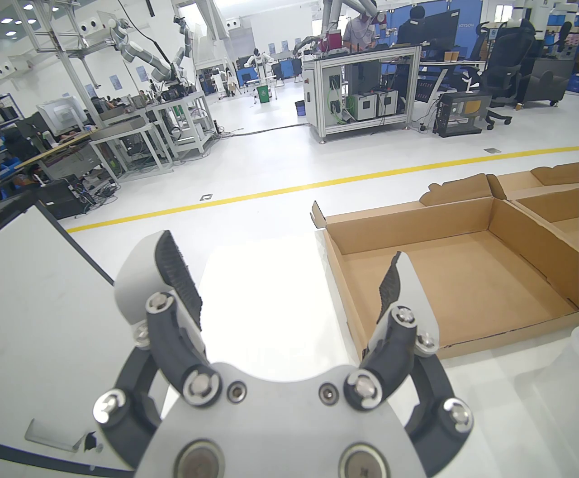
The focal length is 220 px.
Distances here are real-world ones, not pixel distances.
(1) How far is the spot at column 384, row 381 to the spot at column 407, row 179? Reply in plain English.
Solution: The segment joining the spot at column 384, row 381 and the spot at column 407, row 179 has a length of 7.1 feet.
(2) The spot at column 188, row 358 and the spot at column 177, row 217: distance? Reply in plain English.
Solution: Taking depth into account, the spot at column 188, row 358 and the spot at column 177, row 217 are 7.3 feet apart.
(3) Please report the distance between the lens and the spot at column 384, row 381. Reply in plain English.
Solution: The picture puts the spot at column 384, row 381 at a depth of 0.2 feet.
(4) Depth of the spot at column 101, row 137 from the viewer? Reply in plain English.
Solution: The scene depth at the spot at column 101, row 137 is 9.5 feet.
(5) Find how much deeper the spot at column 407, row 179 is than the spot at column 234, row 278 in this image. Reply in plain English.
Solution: The depth of the spot at column 407, row 179 exceeds that of the spot at column 234, row 278 by 4.7 feet.
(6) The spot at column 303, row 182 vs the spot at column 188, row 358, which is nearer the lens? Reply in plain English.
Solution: Depth-wise, of the spot at column 303, row 182 and the spot at column 188, row 358, the nearer is the spot at column 188, row 358.
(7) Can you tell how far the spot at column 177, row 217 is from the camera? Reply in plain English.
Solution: The spot at column 177, row 217 sits 6.7 feet from the camera.
